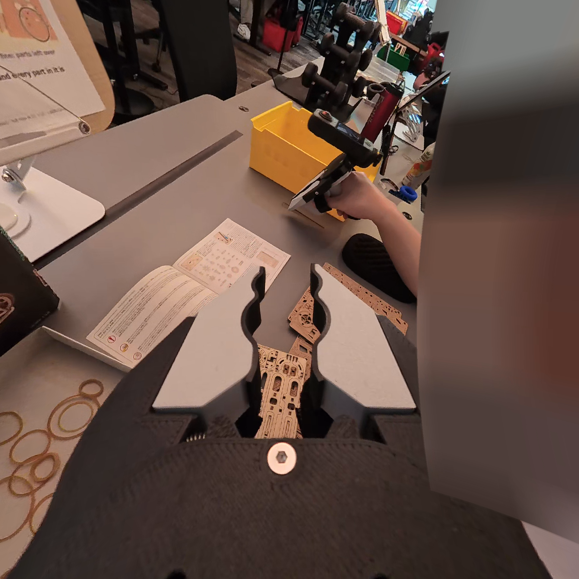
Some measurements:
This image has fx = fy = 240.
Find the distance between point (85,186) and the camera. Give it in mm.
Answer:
401 mm
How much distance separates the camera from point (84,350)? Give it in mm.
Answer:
264 mm
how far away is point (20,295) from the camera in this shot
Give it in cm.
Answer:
23.7 cm
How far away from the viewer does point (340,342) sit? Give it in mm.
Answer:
83 mm
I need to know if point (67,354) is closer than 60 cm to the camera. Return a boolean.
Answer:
True
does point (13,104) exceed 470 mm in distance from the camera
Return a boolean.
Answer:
False
